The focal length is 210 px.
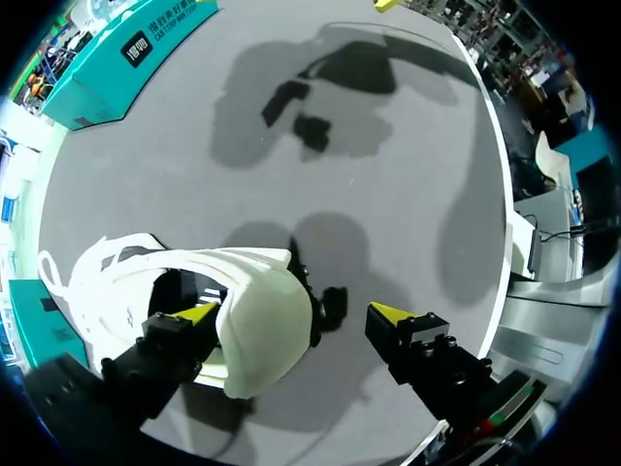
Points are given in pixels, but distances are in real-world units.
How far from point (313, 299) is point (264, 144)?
0.515ft

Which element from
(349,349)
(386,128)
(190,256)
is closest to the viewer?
(190,256)

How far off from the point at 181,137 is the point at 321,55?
215 millimetres

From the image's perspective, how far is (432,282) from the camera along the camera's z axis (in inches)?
7.13

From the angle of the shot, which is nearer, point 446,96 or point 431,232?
point 431,232

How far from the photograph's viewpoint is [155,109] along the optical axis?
195 millimetres

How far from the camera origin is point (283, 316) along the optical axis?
0.274 ft

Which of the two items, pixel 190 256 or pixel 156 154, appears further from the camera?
pixel 156 154

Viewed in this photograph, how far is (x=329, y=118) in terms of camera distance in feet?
0.640

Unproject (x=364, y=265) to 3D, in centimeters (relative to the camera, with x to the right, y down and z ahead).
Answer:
(5.5, 3.0, 18.1)

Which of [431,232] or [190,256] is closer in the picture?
[190,256]

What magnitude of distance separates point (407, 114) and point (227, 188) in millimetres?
226

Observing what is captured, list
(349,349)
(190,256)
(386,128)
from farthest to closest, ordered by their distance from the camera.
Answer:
(386,128)
(349,349)
(190,256)

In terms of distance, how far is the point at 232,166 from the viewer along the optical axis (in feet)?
0.617

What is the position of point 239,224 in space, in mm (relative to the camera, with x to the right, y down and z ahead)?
(-59, -7, 183)

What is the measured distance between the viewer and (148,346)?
5.0 cm

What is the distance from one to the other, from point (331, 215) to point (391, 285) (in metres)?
0.090

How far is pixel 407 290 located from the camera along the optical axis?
0.590 ft

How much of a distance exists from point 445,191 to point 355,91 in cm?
15.9

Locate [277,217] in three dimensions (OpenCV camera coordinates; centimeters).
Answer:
(-2.3, -1.3, 18.4)

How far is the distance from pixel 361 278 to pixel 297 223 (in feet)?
0.252

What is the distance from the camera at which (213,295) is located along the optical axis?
5.53 inches

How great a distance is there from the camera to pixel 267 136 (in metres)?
0.192
